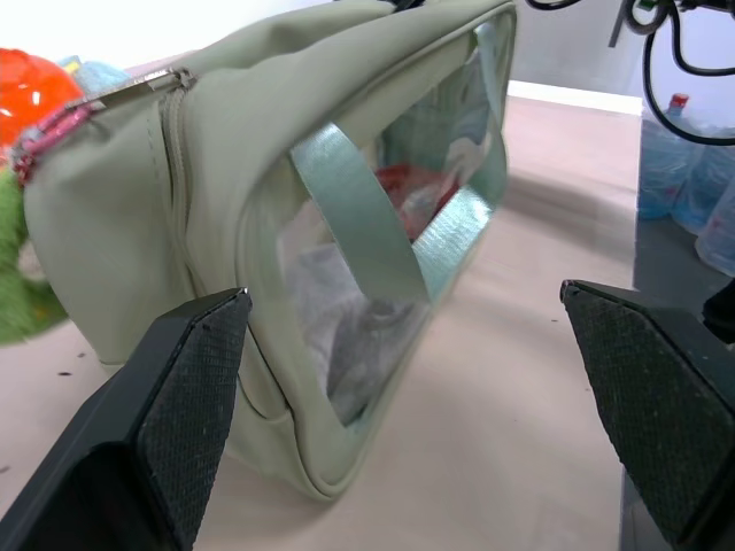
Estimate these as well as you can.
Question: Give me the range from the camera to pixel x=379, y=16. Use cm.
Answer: 18.6 centimetres, roughly.

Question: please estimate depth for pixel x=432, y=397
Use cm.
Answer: The camera is 22.5 centimetres from pixel x=432, y=397.

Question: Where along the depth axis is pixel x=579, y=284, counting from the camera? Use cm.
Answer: 10.0 centimetres, roughly.

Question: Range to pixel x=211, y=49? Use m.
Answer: That's 0.158 metres.

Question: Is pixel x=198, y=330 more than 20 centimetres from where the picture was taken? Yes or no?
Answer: No.

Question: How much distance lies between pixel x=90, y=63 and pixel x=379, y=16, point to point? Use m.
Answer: Roughly 0.424 metres in a straight line.

